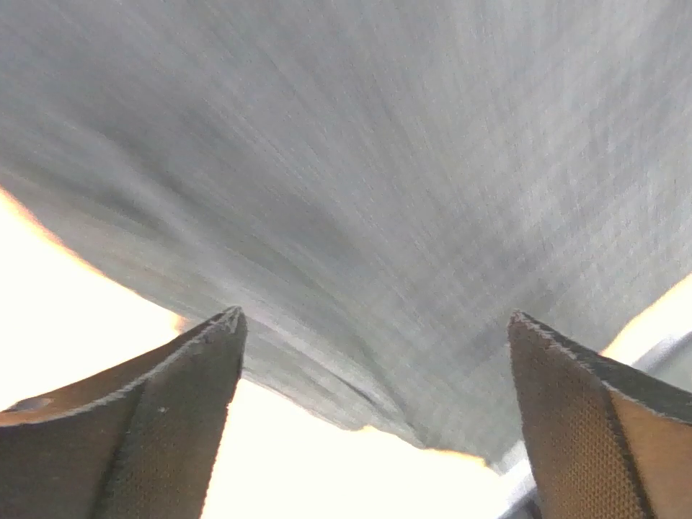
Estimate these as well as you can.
The point at x=270, y=276 — depth, in m? Tell me briefly. It's about 0.266 meters away.
Checking: how far is the point at x=78, y=366 from my camera right now, in m? Tell me briefly. It's 0.286 meters away.
For the log: distance between the point at x=541, y=107 and the point at x=566, y=100, in m? Tell me briefly. Looks like 0.014 meters.
Pick the farther one: the point at x=380, y=362 or the point at x=66, y=180. Tell me briefly. The more distant is the point at x=380, y=362.
What distance is the point at x=130, y=22 from the camera at, in m? Tell me briefly. About 0.216 meters from the camera.
Depth to the point at x=566, y=100, please. (Unit: m) Tell me briefly. 0.234 meters, roughly.
